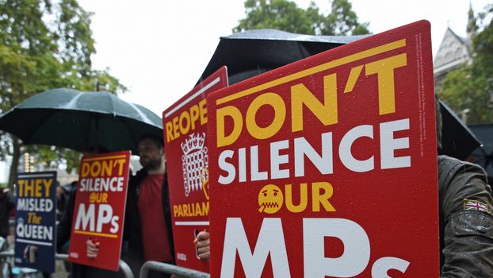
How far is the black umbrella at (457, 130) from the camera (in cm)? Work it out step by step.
Edges: (438, 101), (481, 146)
Physical size ≈ 39.7 cm
Size in the image = √((481 - 438)² + (146 - 101)²) = 62 px
Focal length ≈ 360 px
Distance from the camera = focal length · physical size / size in the image = 360 · 39.7 / 62 = 230.5 cm
